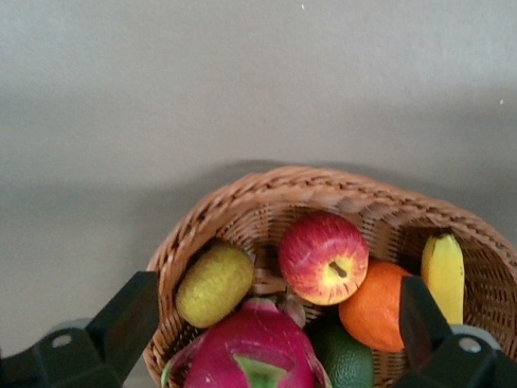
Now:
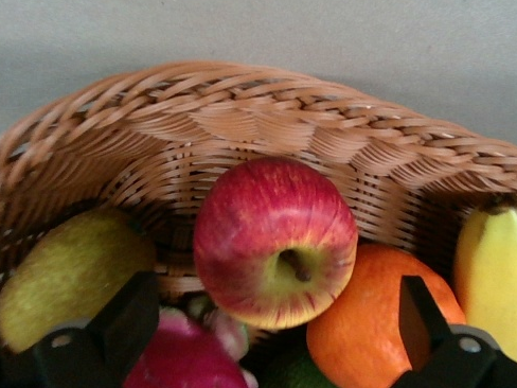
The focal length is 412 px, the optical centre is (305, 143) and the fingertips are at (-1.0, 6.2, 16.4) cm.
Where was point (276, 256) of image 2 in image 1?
[328, 264]
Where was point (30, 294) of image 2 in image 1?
[202, 288]
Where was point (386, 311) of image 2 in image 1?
[384, 293]
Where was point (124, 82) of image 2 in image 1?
[256, 180]
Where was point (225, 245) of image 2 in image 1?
[305, 258]
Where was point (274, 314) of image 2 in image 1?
[328, 295]
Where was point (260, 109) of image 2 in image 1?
[319, 189]
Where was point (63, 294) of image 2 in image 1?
[219, 288]
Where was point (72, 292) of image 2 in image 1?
[224, 286]
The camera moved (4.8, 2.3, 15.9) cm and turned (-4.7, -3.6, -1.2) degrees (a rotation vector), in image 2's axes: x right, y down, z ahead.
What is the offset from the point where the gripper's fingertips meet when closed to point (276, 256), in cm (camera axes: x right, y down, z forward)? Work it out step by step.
In image 1: (328, 264)
Lens distortion: small
Corrected for the turn = (328, 264) rotated by (4.7, 3.6, 1.2) degrees = (351, 229)
Shift in x = 351 - 276 = 75 px
Pixels from centre = 351 - 305 = 46 px
Depth = (focal length * move right - pixels from centre * move ahead) / shift = (412 * 4.8 - 46 * 15.9) / 75 = (1977.6 - 731.4) / 75 = 1246.2 / 75 = 16.6 cm
Right of the camera = (x - centre x) * depth / focal length = (276 - 305) * 16.6 / 412 = -1.2 cm
Down from the camera = (y - centre y) * depth / focal length = (256 - 143) * 16.6 / 412 = 4.6 cm
From the fingertips = (right, down, depth) - fingertips = (-1.2, 4.6, 16.6) - (-1.0, 6.2, 16.4) = (-0.2, -1.6, 0.2) cm
Between the fingers? maybe
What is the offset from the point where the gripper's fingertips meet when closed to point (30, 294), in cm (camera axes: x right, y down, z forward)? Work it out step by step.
In image 1: (202, 288)
Lens distortion: small
Corrected for the turn = (202, 288) rotated by (4.7, 3.6, 1.2) degrees = (229, 248)
Shift in x = 229 - 30 = 199 px
Pixels from centre = 229 - 305 = -76 px
Depth = (focal length * move right - pixels from centre * move ahead) / shift = (412 * 4.8 - (-76) * 15.9) / 199 = (1977.6 - (-1208.4)) / 199 = 3186 / 199 = 16.0 cm
Right of the camera = (x - centre x) * depth / focal length = (30 - 305) * 16.0 / 412 = -10.7 cm
Down from the camera = (y - centre y) * depth / focal length = (294 - 143) * 16.0 / 412 = 5.9 cm
From the fingertips = (right, down, depth) - fingertips = (-10.7, 5.9, 16.0) - (-1.0, 6.2, 16.4) = (-9.7, -0.3, -0.4) cm
Between the fingers? no
